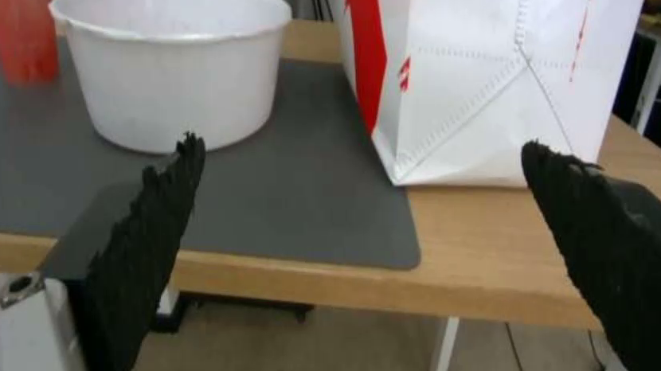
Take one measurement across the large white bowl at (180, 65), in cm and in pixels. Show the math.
Actual span ≈ 18.1 cm
Endpoints: (75, 69), (278, 62)
Span in pixels = √((278 − 75)² + (69 − 62)²) = 203 px
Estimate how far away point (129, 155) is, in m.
0.357
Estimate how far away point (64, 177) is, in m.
0.325
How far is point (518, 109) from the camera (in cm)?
32.9
